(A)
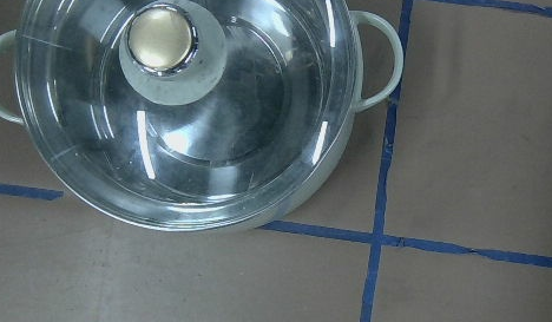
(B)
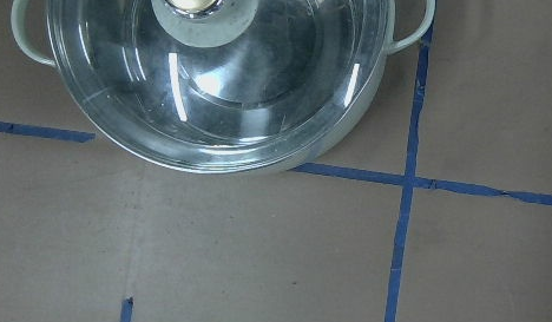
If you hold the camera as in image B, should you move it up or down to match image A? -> up
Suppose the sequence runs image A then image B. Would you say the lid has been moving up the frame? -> yes
